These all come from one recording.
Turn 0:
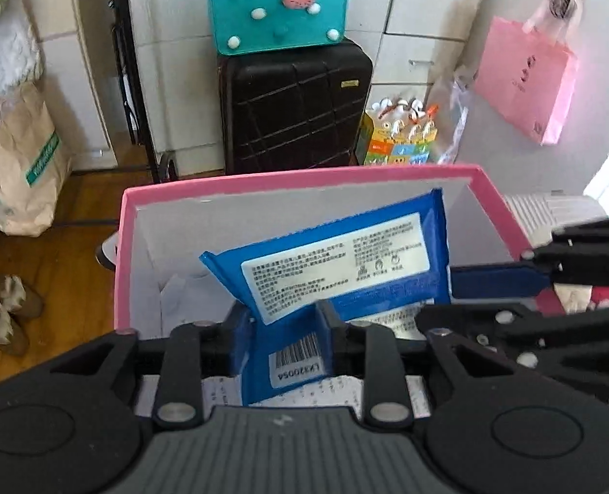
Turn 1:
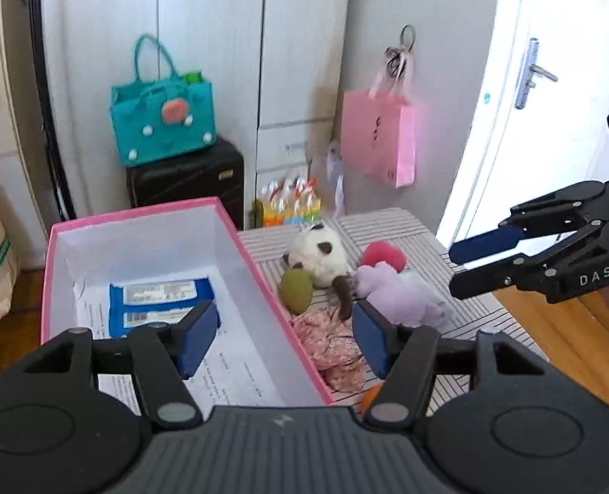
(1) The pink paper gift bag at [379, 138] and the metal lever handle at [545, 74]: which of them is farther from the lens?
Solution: the pink paper gift bag
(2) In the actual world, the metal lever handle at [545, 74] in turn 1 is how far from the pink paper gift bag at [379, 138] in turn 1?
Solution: approx. 55.4 centimetres
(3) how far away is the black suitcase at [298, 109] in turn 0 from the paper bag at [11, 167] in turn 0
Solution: approx. 68.1 centimetres
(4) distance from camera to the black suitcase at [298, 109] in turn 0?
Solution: approx. 76.5 centimetres
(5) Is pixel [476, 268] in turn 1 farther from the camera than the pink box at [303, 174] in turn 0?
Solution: yes
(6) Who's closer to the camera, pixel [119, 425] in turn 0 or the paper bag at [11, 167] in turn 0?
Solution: pixel [119, 425] in turn 0
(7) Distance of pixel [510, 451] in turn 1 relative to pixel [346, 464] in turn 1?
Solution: approx. 2.7 centimetres
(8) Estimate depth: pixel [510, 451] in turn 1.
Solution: approx. 4.4 centimetres
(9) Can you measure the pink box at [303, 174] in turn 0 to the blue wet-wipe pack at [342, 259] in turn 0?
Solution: approx. 4.6 centimetres
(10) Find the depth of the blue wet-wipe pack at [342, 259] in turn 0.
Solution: approx. 15.3 centimetres
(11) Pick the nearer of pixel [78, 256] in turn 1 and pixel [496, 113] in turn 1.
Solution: pixel [78, 256] in turn 1
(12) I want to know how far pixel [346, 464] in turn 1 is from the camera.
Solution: approx. 4.6 centimetres
